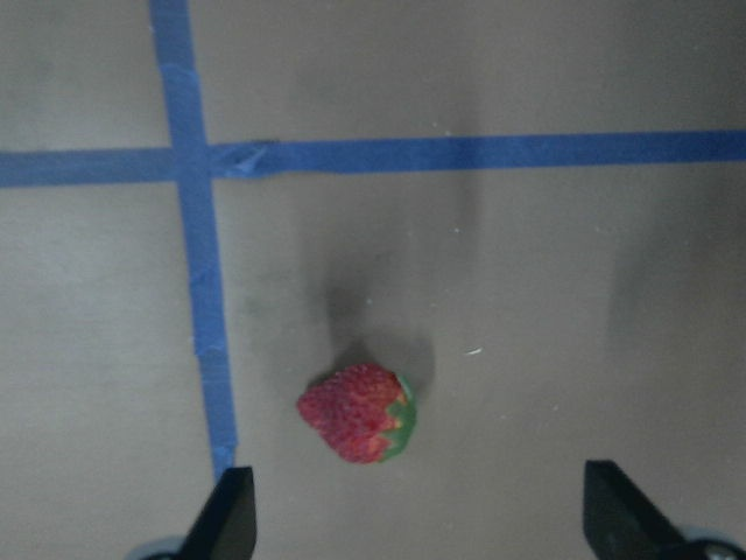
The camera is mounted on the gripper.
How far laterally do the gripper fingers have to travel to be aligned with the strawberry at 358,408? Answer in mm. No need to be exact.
left by 17
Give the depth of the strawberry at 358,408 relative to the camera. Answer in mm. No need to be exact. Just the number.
166
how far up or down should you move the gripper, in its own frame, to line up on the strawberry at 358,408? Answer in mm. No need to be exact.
up by 18
